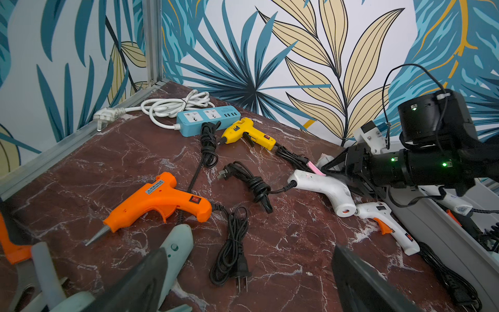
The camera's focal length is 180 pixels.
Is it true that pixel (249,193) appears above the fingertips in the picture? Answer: yes
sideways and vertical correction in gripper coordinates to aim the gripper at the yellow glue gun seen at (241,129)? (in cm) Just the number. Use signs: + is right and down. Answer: -1.7, 5.4
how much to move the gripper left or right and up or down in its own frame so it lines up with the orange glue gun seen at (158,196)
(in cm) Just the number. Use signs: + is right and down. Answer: -13.2, 7.8
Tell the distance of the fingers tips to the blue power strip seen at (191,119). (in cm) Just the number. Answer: 34.6
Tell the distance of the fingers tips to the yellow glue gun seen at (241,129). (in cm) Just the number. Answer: 35.6
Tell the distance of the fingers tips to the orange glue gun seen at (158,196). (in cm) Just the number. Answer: 20.7
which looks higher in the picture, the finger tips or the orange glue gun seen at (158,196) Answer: the orange glue gun seen at (158,196)
